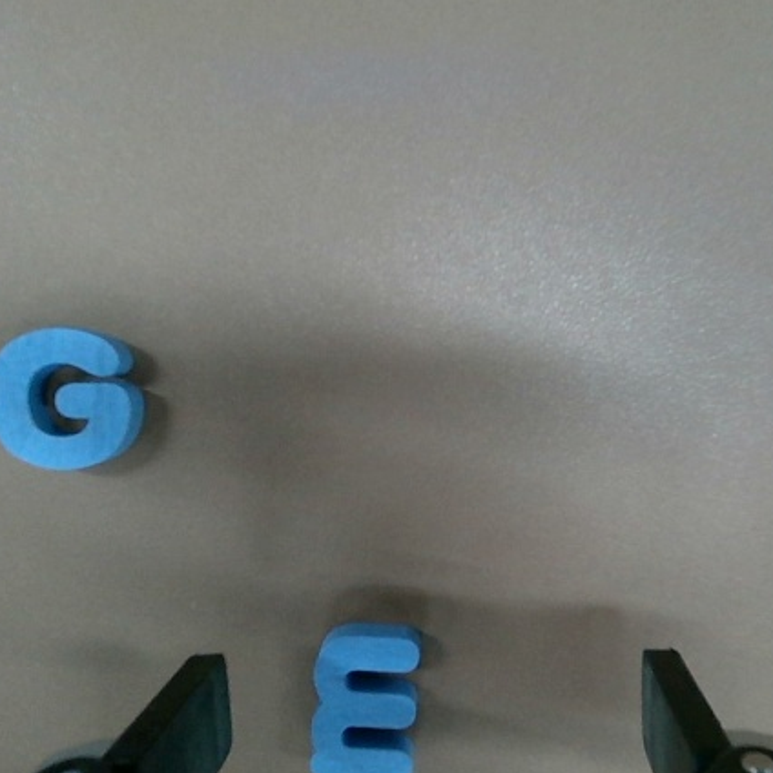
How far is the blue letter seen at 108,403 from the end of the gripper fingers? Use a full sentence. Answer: The blue letter seen at 108,403 sits 9.4 cm from the gripper's fingertips.
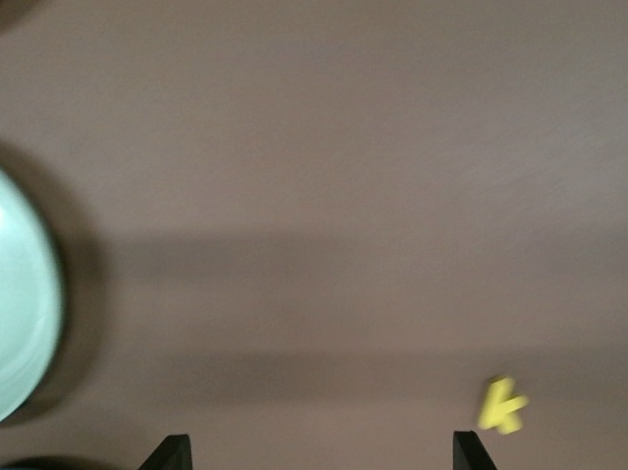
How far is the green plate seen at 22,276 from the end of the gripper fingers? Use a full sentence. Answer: The green plate seen at 22,276 sits 23.8 cm from the gripper's fingertips.
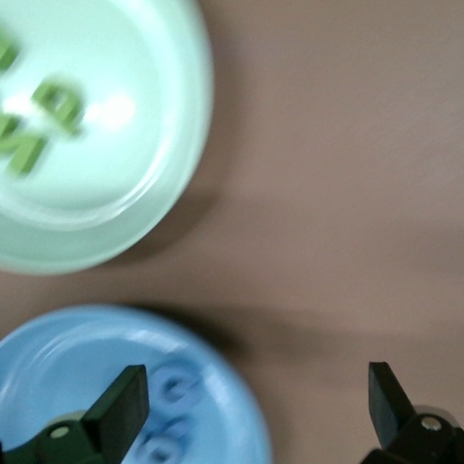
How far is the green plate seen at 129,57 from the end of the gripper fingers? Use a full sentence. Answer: The green plate seen at 129,57 sits 18.8 cm from the gripper's fingertips.
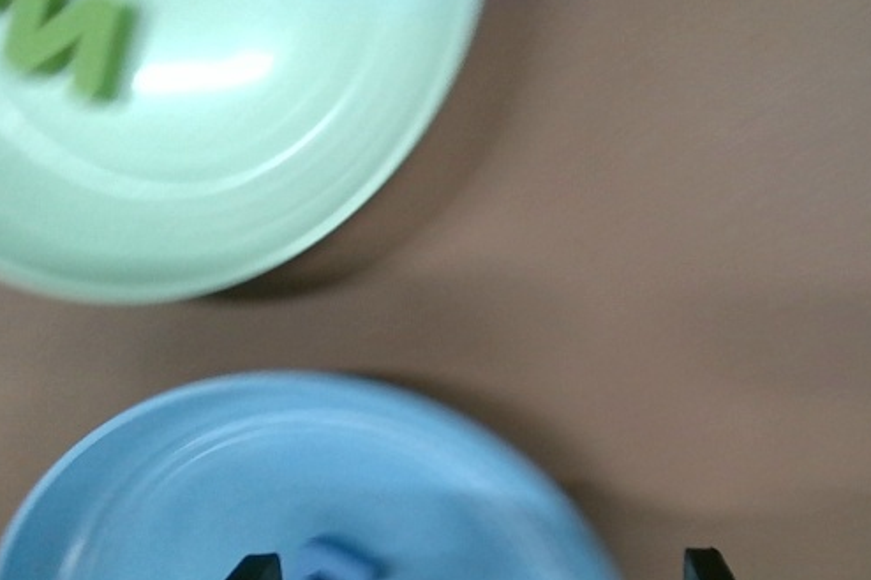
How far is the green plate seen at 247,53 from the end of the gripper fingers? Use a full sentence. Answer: The green plate seen at 247,53 sits 15.6 cm from the gripper's fingertips.
